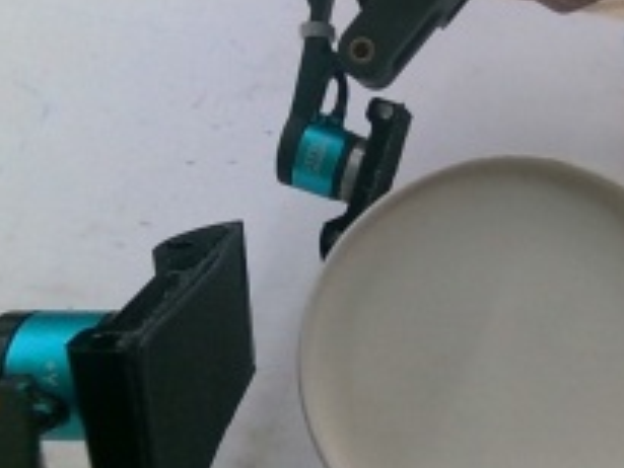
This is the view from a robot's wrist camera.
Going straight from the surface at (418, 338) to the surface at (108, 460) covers 4.0 cm.
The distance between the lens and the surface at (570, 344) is 8.5 cm.
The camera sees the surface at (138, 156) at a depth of 33.0 cm.
